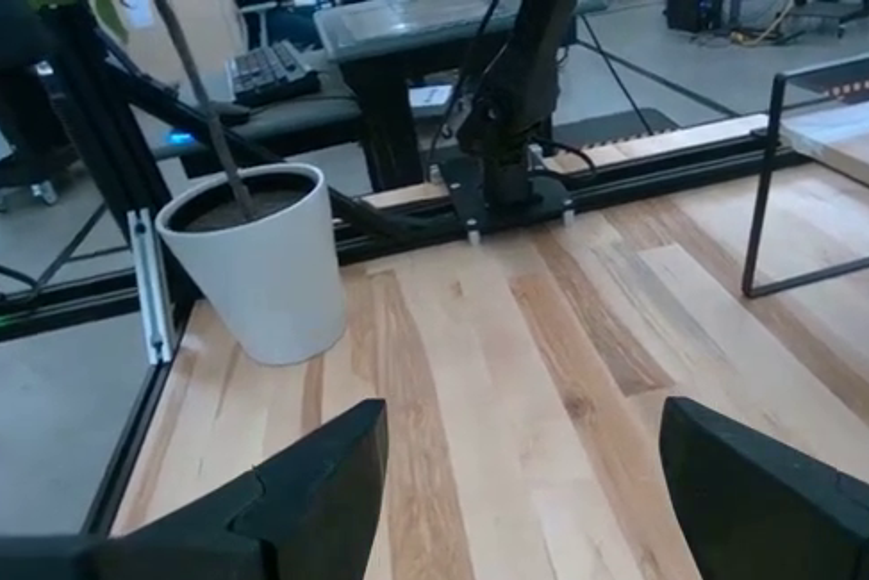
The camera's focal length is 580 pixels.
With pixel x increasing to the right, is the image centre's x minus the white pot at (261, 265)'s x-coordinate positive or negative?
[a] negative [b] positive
b
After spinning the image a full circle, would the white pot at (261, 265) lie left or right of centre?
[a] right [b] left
b
